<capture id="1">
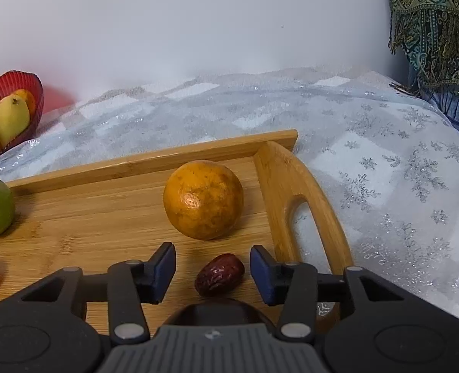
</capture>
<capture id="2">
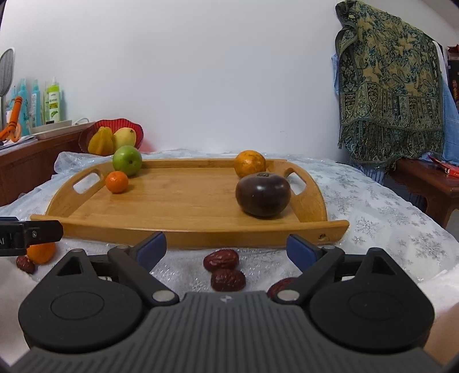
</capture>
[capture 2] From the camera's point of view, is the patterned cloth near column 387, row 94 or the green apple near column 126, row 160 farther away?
patterned cloth
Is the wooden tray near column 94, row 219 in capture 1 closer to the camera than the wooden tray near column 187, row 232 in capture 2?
no
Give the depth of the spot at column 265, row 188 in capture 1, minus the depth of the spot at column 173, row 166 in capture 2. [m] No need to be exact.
-0.20
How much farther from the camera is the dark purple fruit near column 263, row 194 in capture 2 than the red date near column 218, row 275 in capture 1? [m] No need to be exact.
0.07
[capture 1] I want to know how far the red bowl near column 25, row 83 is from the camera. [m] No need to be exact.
0.43
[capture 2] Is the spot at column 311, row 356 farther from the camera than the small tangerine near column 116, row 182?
no
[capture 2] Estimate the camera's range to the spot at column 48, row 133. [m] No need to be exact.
0.44
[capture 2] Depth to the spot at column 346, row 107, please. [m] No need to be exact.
0.64
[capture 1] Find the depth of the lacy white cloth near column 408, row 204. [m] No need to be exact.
0.21
